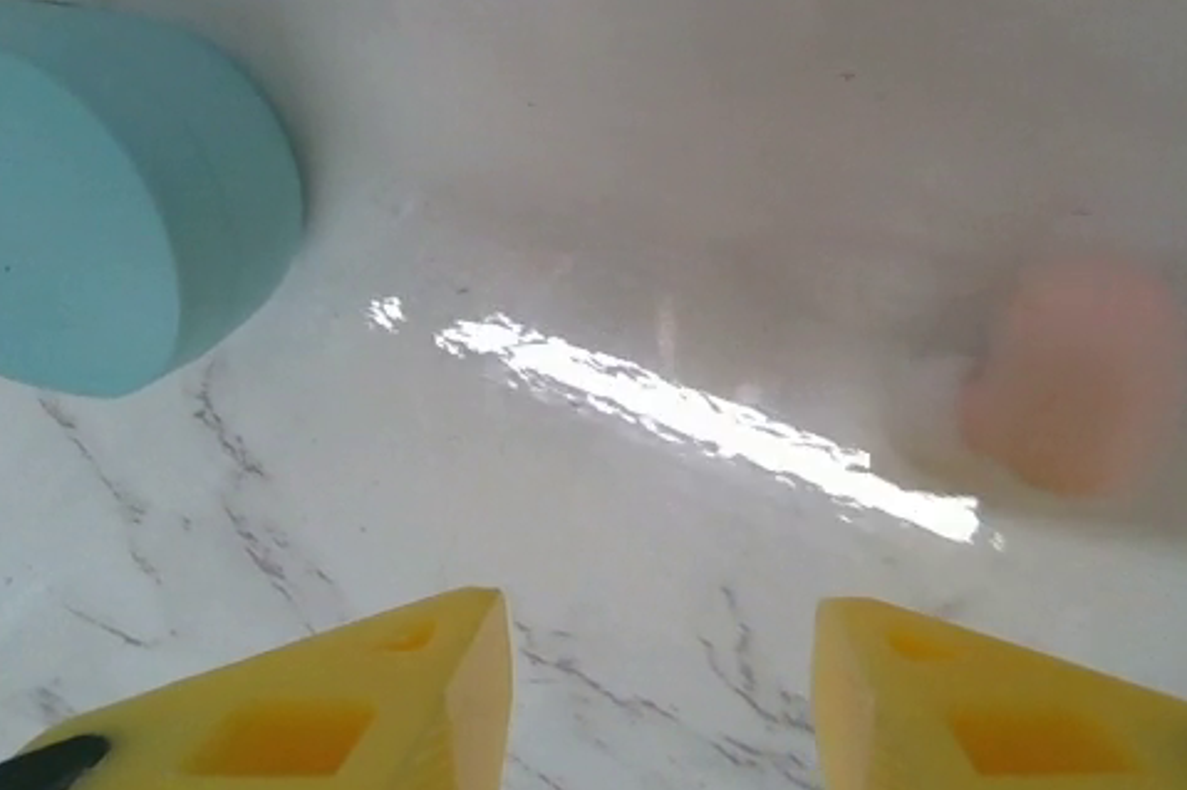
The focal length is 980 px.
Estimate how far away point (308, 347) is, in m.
0.13
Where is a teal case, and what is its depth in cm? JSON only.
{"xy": [87, 194], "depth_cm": 9.3}
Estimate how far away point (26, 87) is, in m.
0.09
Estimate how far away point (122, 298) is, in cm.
9.7
